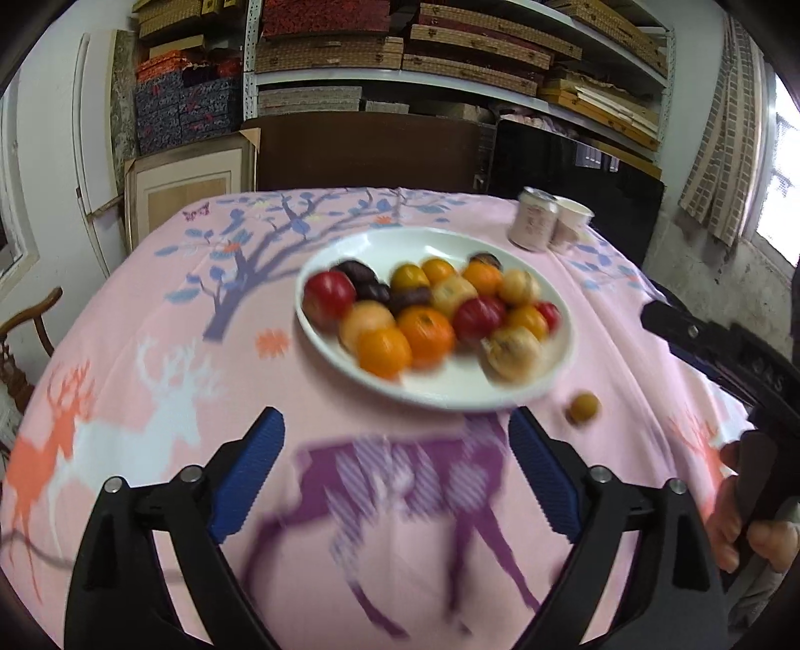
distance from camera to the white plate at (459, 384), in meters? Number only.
0.225
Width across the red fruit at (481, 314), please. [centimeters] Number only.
3.1
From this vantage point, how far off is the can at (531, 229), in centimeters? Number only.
41.8
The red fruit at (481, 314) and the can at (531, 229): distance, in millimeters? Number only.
281
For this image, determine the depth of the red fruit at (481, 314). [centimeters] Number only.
22.2
